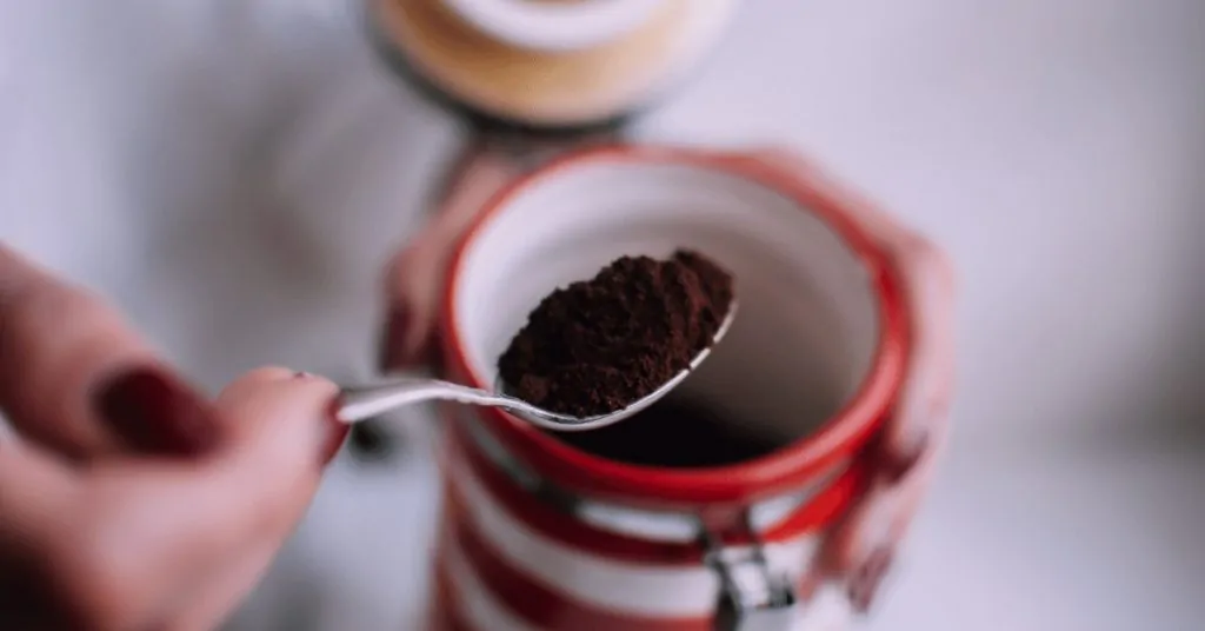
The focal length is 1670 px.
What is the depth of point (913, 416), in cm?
44.9
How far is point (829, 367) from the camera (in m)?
0.44
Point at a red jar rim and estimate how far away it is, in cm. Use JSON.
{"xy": [712, 478], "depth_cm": 38.8}
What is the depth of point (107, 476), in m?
0.28
